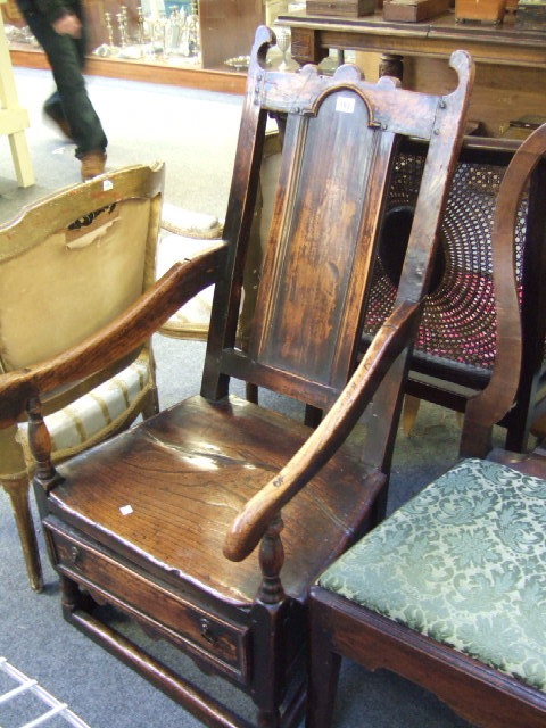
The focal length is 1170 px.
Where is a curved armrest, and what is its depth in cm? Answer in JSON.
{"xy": [323, 433], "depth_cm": 178.8}
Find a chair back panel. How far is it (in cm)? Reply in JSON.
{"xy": [321, 241], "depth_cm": 209.7}
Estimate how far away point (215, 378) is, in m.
2.241
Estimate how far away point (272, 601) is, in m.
1.770
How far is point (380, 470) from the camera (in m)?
2.023
